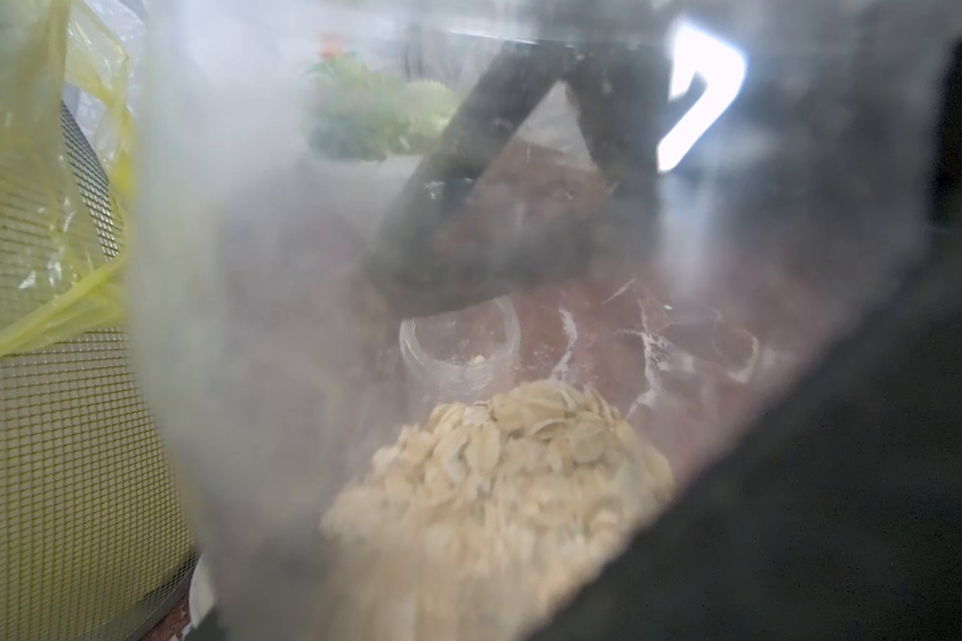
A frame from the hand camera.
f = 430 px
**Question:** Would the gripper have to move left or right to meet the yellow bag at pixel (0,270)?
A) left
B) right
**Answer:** A)

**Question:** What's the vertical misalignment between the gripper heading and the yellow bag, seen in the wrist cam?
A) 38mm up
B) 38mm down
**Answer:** A)

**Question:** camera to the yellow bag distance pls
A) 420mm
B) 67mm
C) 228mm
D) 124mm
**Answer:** D)

